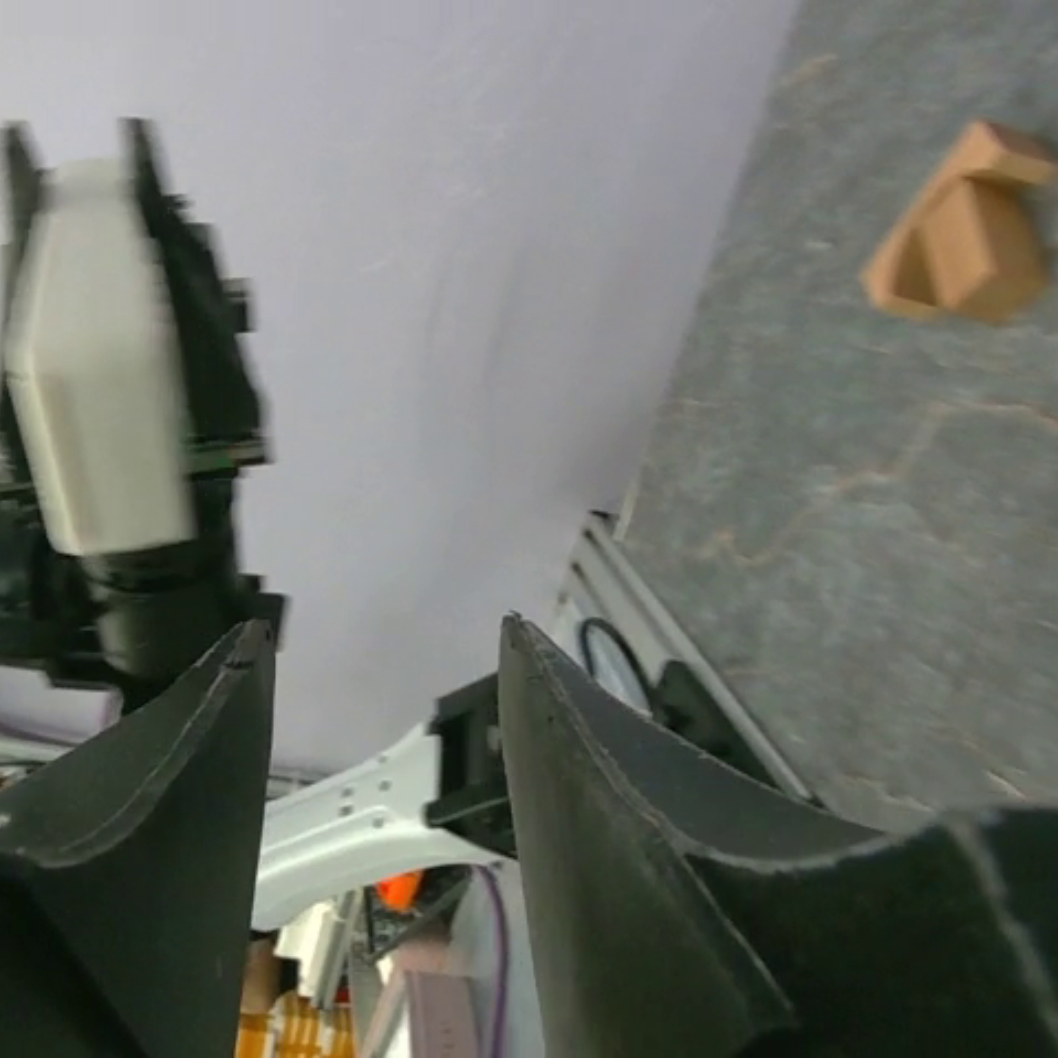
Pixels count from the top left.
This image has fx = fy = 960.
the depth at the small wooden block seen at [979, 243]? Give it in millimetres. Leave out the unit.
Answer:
349
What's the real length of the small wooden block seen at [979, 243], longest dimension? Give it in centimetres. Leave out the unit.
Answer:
5.7
